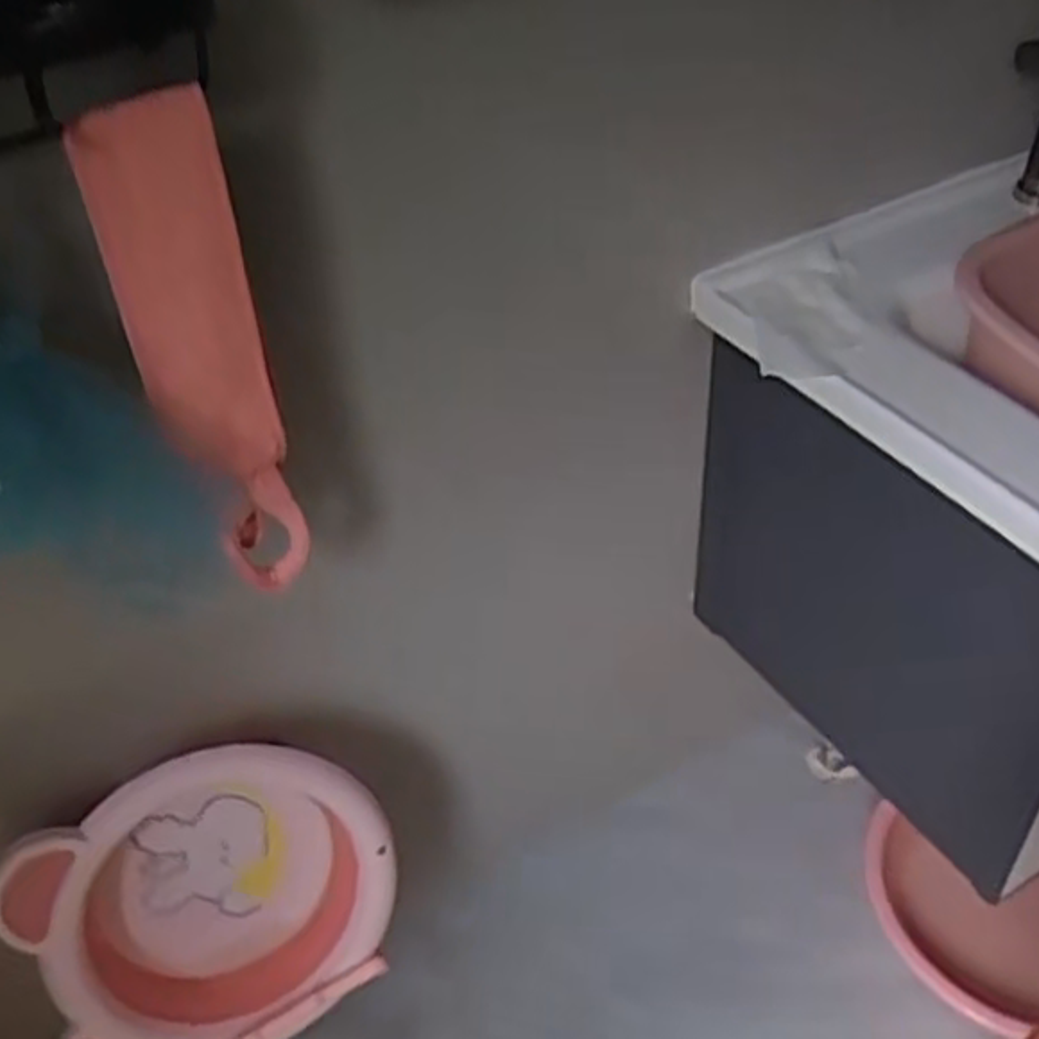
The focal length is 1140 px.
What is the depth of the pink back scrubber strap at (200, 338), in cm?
71.8
